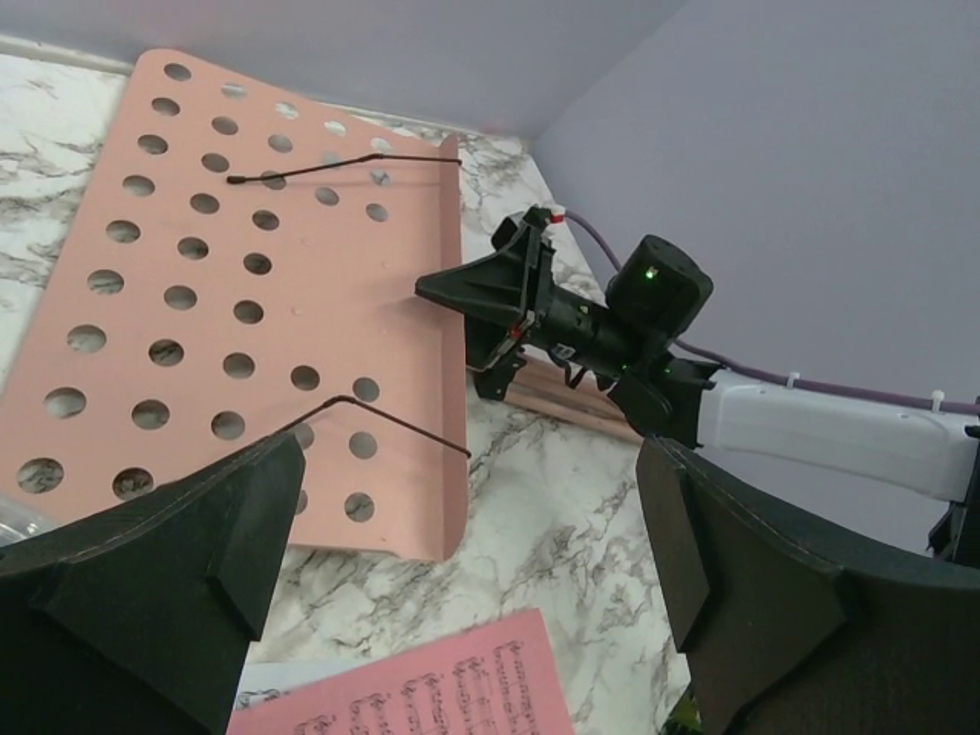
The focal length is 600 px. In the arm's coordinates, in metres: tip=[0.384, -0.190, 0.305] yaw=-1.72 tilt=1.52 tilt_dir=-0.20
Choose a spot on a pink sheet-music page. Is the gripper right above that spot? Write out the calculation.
Pink sheet-music page: pixel (484, 680)
Spot straight below the gripper: (136, 642)
Error right in the picture ≈ 0.254 m
Error up in the picture ≈ 0.008 m, ignoring height (the point only appears below the landing spot because of the viewpoint)
Picture right, in the arm's axes = (cos(yaw), sin(yaw)) = (cos(-1.72), sin(-1.72)) = (-0.149, -0.989)
Picture up, in the arm's axes = (-sin(yaw), cos(yaw)) = (0.989, -0.149)
Move = error right * picture right + error up * picture up = 0.254 * (-0.149, -0.989) + 0.008 * (0.989, -0.149) = (-0.030, -0.252) m
Target = tip + move = (0.384, -0.190) + (-0.030, -0.252) = (0.354, -0.442) m
Distance to move = sqrt((-0.030)^2 + (-0.252)^2) = 0.254 m
Lined up (within 0.02 m)? 0.254 >= 0.02, so no
